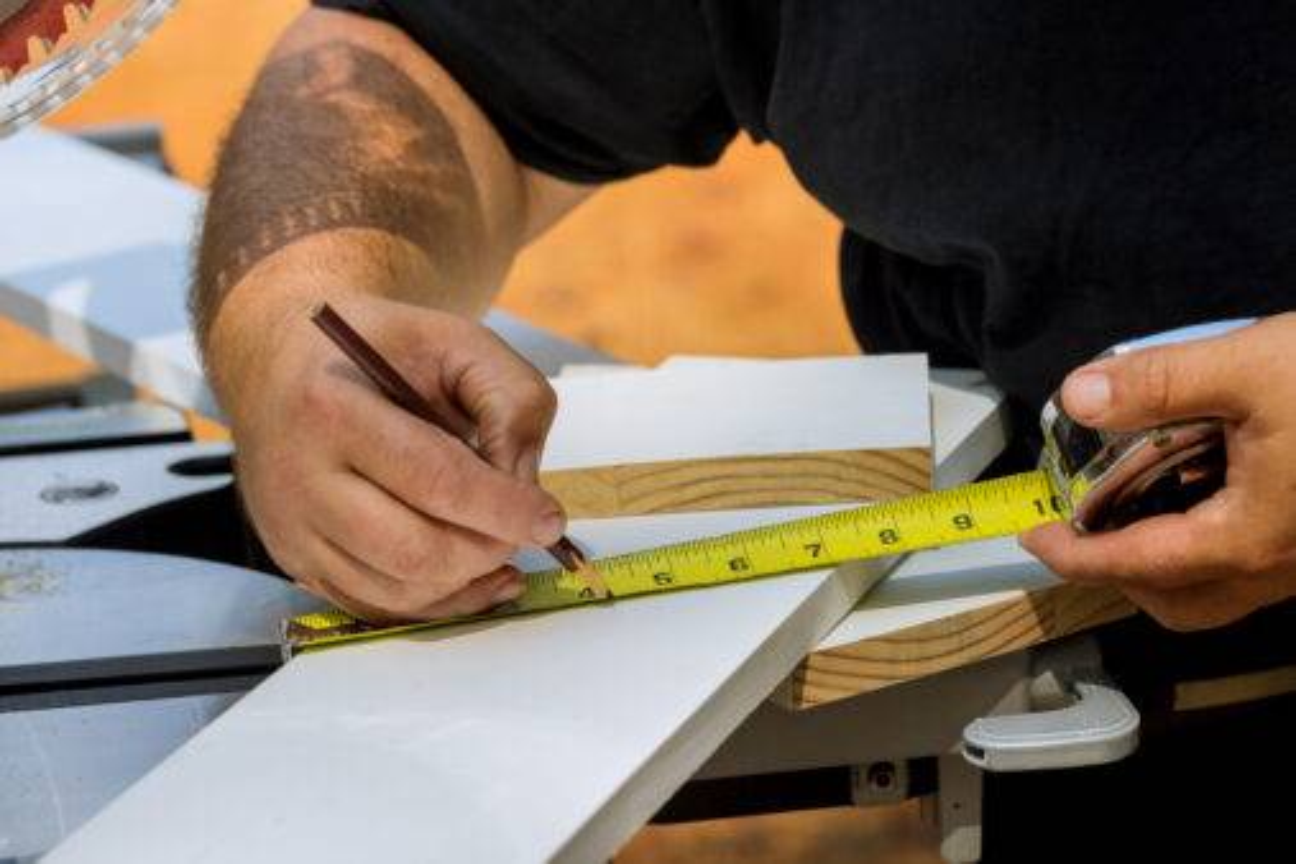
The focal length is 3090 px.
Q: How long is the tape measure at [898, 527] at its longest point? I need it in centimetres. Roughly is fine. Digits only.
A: 32
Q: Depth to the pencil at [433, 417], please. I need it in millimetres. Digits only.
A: 990
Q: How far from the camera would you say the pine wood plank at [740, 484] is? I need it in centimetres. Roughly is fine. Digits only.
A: 108
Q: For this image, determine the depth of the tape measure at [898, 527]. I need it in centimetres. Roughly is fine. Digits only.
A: 102
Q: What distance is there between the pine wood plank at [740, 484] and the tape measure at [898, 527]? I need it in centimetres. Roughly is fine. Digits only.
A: 8
